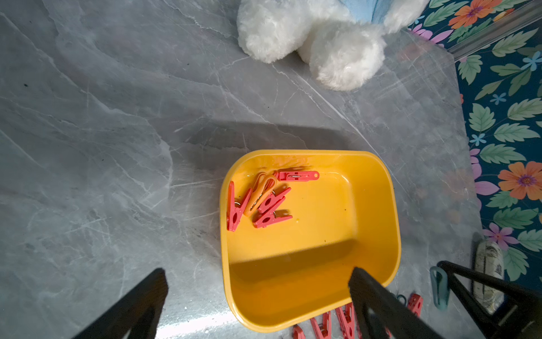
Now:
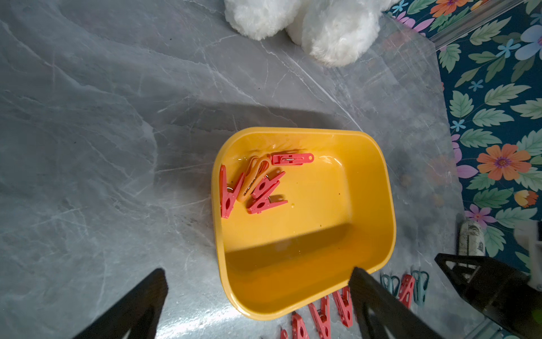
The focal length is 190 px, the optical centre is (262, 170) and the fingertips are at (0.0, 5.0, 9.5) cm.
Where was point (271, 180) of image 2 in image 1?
[277, 196]
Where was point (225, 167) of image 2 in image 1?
[233, 183]
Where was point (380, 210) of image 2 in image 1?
[385, 228]
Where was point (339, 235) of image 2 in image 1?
[344, 251]
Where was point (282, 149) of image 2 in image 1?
[289, 166]
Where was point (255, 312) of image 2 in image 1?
[255, 324]
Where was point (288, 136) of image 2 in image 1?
[294, 156]
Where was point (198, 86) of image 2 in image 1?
[212, 106]
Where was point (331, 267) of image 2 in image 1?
[335, 283]
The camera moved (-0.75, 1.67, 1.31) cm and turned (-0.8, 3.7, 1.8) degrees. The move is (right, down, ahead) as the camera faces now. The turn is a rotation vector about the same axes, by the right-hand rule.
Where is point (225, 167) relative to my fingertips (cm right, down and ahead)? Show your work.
In image 1: (233, 183)
Lens distortion: small, but non-square pixels can throw off triangulation
Estimated depth ≈ 21.5 cm
Right of the camera ≈ -4.3 cm
Down from the camera ≈ -0.2 cm
Offset = (right, down, depth) − fingertips = (-4.3, -0.2, 21.5) − (0.0, 5.0, 9.5) = (-4.3, -5.2, 12.0) cm
Between the fingers? no
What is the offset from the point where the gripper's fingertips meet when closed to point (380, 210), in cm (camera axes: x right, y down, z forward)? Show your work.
In image 1: (385, 228)
Lens distortion: small
With the camera's turn undone = (385, 228) rotated by (0.8, -3.7, -1.8) degrees = (369, 219)
Parallax in x = 369 − 380 = -11 px
Pixels from centre = 369 − 262 = 107 px
Depth = (focal length × move right − pixels from centre × move ahead) ÷ parallax = (190 × (-0.75) − 107 × 1.31) ÷ (-11) = (-142.5 − 140.17) ÷ (-11) = -282.67 ÷ (-11) = 25.7 cm
Right of the camera ≈ 16.0 cm
Down from the camera ≈ 5.0 cm
Offset = (right, down, depth) − fingertips = (16.0, 5.0, 25.7) − (0.0, 5.0, 9.5) = (16.0, 0.0, 16.2) cm
Between the fingers? no
